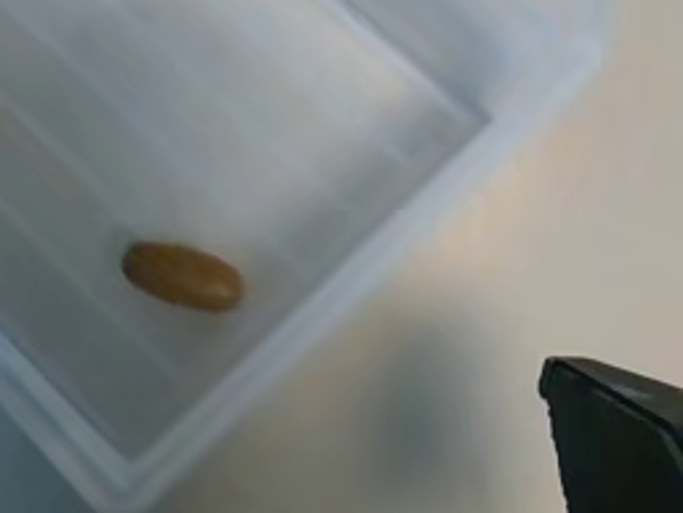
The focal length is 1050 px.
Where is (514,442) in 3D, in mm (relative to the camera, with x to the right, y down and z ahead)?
(27, 30, 175)

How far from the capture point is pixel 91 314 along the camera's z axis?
0.171 m

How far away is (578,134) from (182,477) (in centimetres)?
9.4

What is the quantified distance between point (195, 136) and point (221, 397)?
5.0 cm

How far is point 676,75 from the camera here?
0.680ft

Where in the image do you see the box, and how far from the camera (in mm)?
(120, 99), 191 mm

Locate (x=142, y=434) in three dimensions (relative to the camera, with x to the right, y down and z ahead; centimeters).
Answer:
(-3.2, 2.8, 16.5)

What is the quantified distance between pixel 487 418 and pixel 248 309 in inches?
1.68

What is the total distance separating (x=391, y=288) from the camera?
18.3 cm

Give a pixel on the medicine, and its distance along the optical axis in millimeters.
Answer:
(182, 275), 169 millimeters

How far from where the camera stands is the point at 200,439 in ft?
0.547

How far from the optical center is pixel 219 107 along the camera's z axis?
0.192 meters

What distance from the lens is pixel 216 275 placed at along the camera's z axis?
0.170 meters

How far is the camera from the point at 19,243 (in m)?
0.174

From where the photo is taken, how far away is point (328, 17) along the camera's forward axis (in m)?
0.203
